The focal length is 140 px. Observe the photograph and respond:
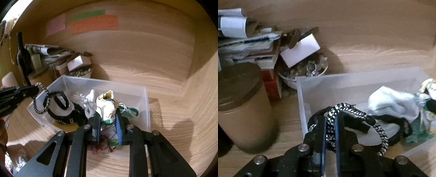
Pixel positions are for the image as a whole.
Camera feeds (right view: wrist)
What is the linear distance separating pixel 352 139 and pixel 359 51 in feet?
1.019

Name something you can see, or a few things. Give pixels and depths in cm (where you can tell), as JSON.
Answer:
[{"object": "brown lidded canister", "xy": [238, 106], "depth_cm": 12.8}, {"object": "clear plastic bin", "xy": [303, 101]}, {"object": "white cloth", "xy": [394, 103], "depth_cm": 19.6}]

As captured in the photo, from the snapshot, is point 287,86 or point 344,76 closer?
point 344,76

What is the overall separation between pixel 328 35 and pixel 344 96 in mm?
156

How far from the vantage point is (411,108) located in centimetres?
17.8

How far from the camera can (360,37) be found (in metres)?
0.341

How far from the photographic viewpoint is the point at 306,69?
26.6 centimetres

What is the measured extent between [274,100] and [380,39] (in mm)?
309

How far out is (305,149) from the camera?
78mm

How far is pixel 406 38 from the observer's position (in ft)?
1.199

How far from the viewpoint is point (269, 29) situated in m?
0.233

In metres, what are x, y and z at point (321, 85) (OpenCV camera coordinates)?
(-0.009, -0.005, 0.231)

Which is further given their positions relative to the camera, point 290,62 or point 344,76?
point 290,62

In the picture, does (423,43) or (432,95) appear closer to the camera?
(432,95)

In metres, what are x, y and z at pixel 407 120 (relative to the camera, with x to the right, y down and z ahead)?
(0.111, 0.045, 0.171)

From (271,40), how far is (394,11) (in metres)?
0.313

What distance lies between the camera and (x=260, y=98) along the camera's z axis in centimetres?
15.6

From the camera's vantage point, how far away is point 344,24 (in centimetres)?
31.1
